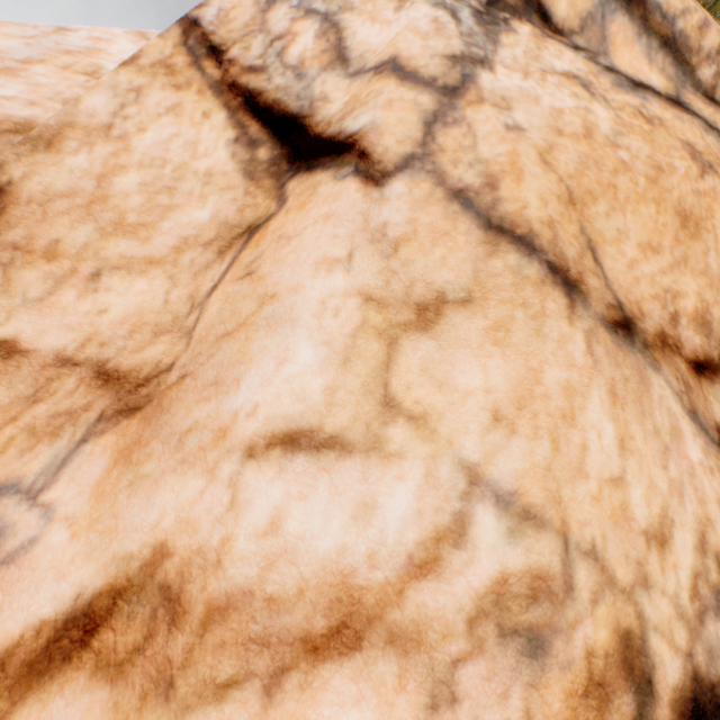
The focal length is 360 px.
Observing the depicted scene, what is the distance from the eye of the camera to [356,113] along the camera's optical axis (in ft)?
10.4

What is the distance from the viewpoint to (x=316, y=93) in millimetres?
3525

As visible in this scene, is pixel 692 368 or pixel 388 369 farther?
pixel 692 368

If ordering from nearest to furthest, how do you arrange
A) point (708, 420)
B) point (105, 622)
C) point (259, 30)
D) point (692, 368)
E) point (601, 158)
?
point (105, 622) → point (708, 420) → point (692, 368) → point (601, 158) → point (259, 30)

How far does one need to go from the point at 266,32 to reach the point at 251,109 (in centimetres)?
107

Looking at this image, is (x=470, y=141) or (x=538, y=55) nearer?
(x=470, y=141)

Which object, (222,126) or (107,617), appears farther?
(222,126)

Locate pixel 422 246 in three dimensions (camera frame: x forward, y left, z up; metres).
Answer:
(2.50, -0.43, 0.79)

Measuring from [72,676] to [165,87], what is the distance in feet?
15.0

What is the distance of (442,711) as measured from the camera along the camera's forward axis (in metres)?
1.54

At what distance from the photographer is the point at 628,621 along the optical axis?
6.15 feet

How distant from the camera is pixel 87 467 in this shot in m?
2.25

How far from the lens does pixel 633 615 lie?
1.90m

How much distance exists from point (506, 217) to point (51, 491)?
3.55 metres

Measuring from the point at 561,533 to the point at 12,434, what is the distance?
3521 mm

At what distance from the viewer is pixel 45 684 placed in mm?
1614

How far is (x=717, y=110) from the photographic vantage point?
4.69 metres

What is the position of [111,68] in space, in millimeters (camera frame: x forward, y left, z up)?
(4180, 2880, 3389)

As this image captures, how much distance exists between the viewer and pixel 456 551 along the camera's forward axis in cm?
179

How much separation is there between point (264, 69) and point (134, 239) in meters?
2.24

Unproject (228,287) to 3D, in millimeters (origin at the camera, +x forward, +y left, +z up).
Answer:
(2795, 1018, 563)

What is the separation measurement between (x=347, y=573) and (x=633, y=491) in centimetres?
183

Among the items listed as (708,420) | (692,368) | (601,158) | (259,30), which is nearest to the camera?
(708,420)
